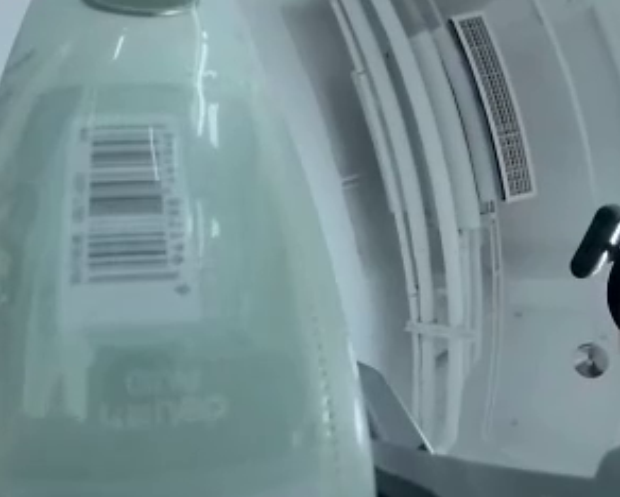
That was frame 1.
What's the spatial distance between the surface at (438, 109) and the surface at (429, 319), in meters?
around 1.13 m
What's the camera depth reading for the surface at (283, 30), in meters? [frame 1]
around 1.78 m
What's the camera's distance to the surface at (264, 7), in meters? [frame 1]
around 1.69 m
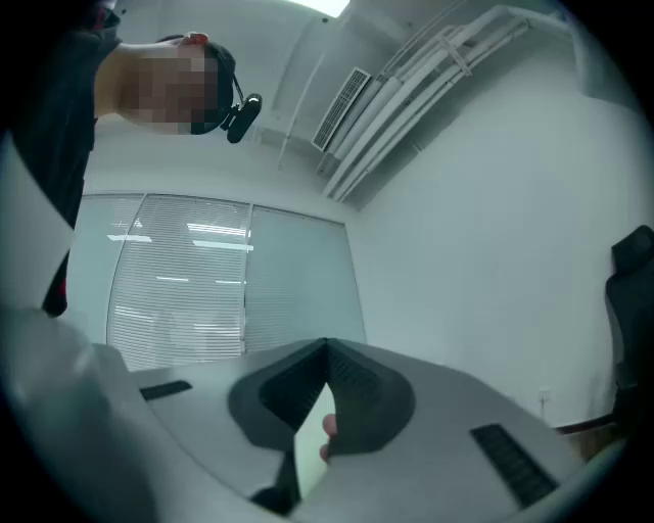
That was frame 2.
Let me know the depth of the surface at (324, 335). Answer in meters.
around 1.22 m
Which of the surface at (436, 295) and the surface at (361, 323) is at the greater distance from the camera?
the surface at (361, 323)
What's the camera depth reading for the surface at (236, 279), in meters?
around 1.06 m
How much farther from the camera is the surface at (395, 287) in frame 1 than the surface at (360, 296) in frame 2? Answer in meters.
0.81 m
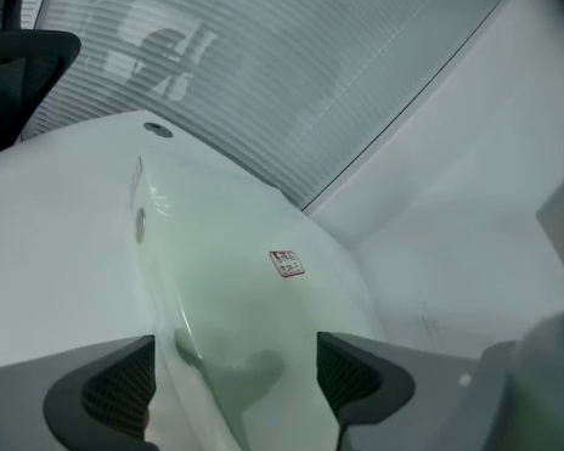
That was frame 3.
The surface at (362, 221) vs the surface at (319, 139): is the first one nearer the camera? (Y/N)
N
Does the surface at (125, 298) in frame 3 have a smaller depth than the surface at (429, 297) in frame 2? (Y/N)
Y
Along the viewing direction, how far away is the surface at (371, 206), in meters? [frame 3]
around 0.65 m
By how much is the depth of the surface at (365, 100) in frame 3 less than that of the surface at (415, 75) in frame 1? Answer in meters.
1.13 m
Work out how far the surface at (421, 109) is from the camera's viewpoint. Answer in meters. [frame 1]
around 1.64 m
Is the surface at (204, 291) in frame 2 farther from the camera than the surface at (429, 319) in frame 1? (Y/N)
N
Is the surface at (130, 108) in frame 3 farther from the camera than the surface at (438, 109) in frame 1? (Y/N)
N
